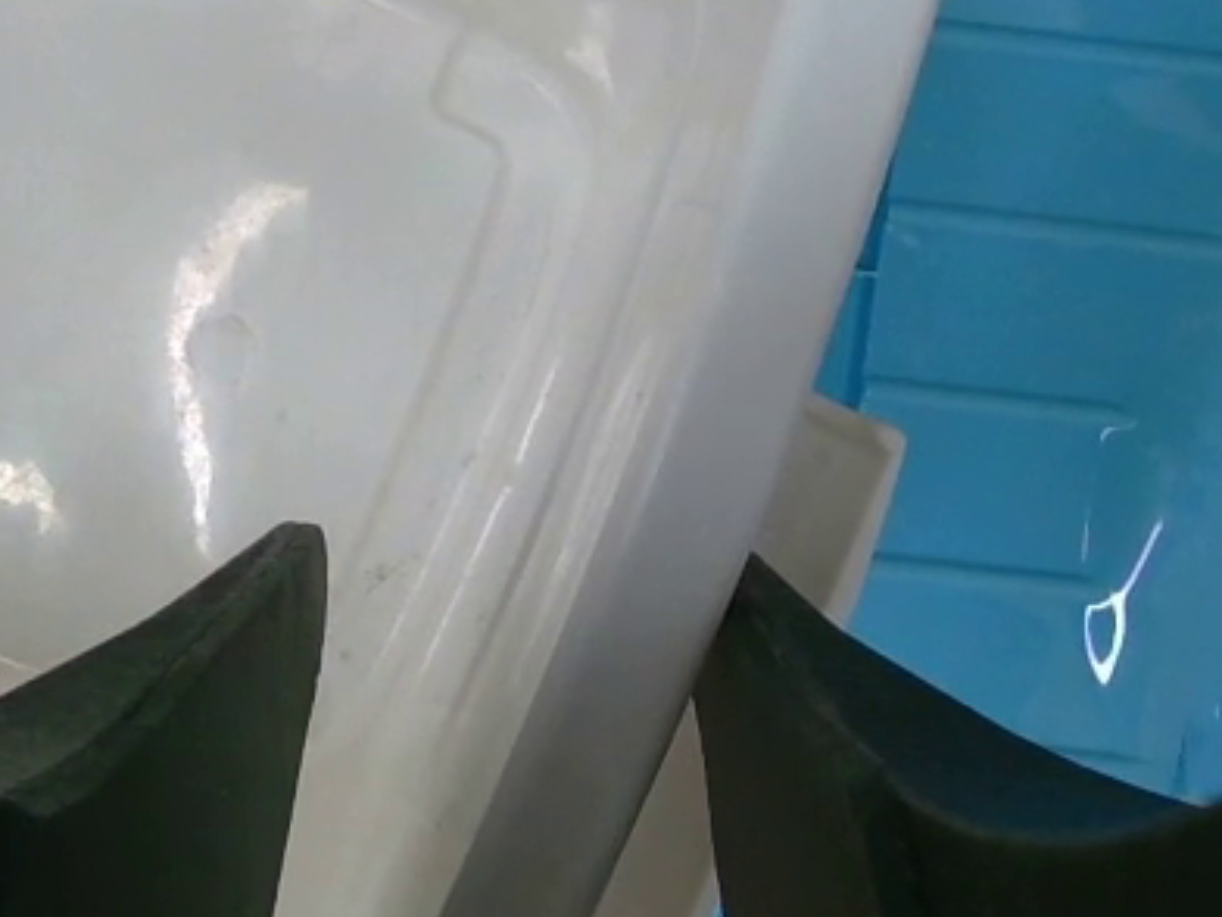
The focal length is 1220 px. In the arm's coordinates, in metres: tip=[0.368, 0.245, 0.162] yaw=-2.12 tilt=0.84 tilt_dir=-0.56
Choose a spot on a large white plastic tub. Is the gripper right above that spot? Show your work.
Large white plastic tub: pixel (166, 107)
Spot straight below the gripper: (519, 466)
Error right in the image ≈ -0.082 m
Error up in the image ≈ 0.084 m
Image right, in the arm's axes = (cos(yaw), sin(yaw)) = (cos(-2.12), sin(-2.12)) = (-0.522, -0.853)
Image up, in the arm's axes = (-sin(yaw), cos(yaw)) = (0.853, -0.522)
Move = error right × image right + error up × image up = -0.082 × (-0.522, -0.853) + 0.084 × (0.853, -0.522) = (0.114, 0.026) m
Target = tip + move = (0.368, 0.245) + (0.114, 0.026) = (0.482, 0.271) m
Distance to move = √(0.114² + 0.026²) = 0.117 m
Lined up (within 0.02 m)? 0.117 ≥ 0.02, so no
